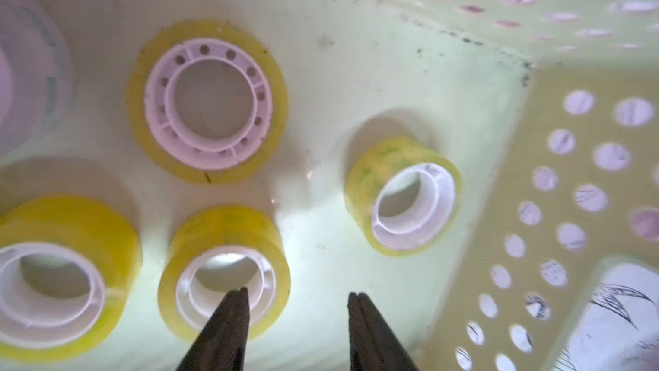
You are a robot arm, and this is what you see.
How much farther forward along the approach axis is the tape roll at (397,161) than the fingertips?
Around 3.2 centimeters

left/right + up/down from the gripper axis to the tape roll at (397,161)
Right 3.5 centimeters, up 3.3 centimeters

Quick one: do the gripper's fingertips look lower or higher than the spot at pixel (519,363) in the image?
Higher

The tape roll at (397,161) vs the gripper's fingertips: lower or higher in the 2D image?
Higher

